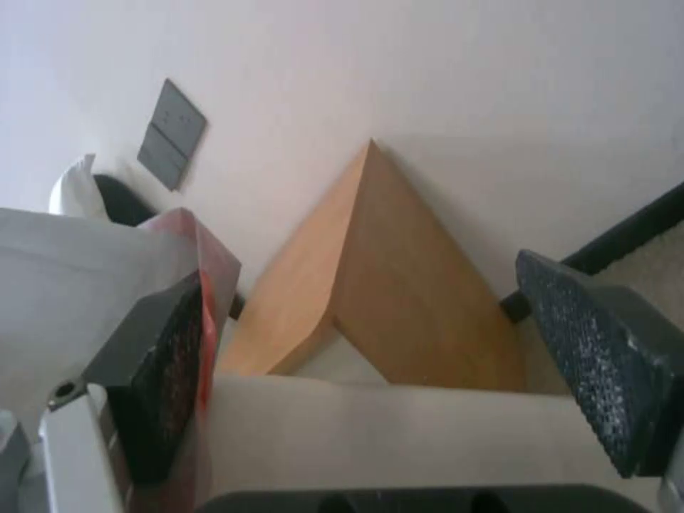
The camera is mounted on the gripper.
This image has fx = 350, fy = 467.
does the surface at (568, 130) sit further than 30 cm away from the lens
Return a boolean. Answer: True
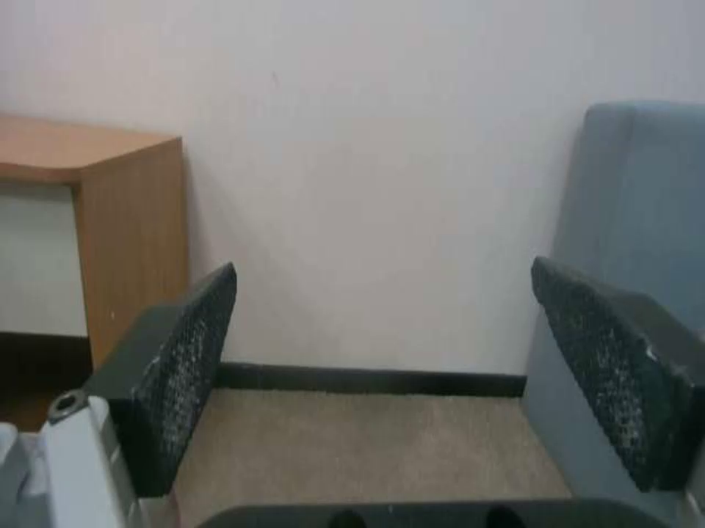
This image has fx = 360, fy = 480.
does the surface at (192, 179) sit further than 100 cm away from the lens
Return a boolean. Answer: False
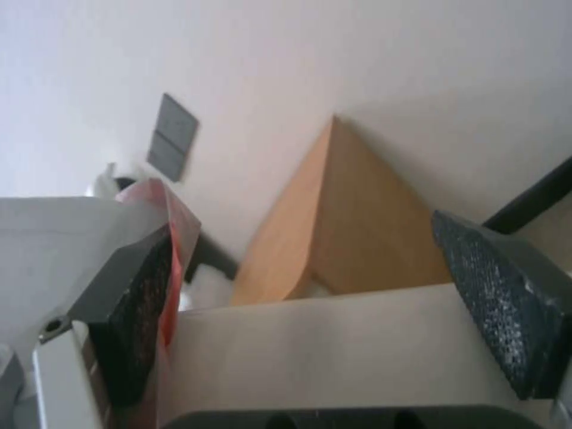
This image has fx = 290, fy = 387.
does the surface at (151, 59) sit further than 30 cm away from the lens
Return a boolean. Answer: True
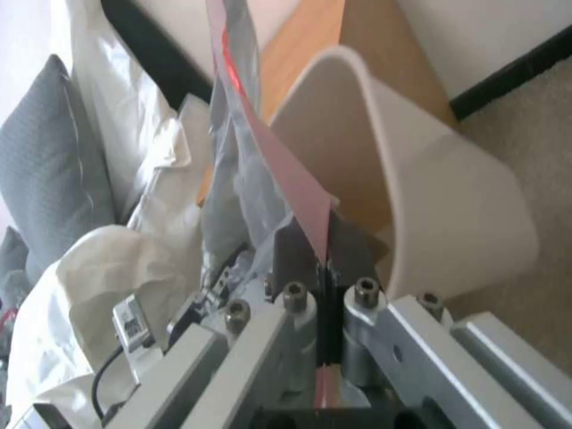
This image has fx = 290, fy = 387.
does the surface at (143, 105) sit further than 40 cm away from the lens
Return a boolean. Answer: True
